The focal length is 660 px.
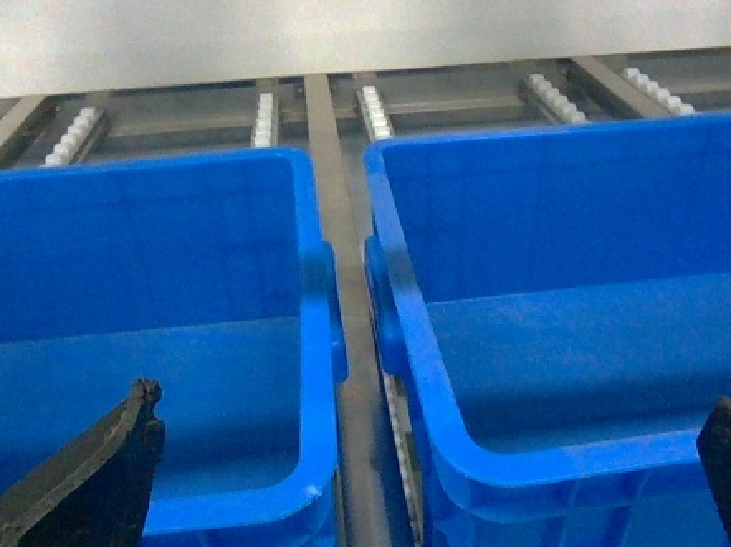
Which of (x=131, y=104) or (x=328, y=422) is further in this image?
(x=131, y=104)

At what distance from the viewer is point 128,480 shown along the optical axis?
0.088 meters

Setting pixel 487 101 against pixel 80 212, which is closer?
pixel 80 212

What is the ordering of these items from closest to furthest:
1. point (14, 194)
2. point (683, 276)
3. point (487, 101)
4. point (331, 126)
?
1. point (14, 194)
2. point (683, 276)
3. point (331, 126)
4. point (487, 101)

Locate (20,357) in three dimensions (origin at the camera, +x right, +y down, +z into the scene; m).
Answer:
(-0.287, 0.070, 0.552)

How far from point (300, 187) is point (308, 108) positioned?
0.542m

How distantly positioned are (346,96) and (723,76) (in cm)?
66.6

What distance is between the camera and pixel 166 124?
107.8cm

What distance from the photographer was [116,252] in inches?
20.66

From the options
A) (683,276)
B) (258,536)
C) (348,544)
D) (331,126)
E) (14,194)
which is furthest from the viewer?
(331,126)

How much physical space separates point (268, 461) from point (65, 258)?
231 millimetres

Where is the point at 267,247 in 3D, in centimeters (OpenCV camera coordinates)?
(-7.9, -2.1, 53.3)

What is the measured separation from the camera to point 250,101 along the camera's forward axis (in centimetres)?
110.0

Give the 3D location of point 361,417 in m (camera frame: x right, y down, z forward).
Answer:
(-0.003, 0.102, 0.475)

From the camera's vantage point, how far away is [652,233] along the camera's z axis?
57.4 cm

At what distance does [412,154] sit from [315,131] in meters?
0.417

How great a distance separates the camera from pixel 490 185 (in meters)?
0.527

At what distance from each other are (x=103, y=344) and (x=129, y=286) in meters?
0.059

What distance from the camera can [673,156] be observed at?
53.4 cm

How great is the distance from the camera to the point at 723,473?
3.75 inches

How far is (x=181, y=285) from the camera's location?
21.56 inches

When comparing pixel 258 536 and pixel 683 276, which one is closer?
pixel 258 536

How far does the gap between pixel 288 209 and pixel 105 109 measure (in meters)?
0.707
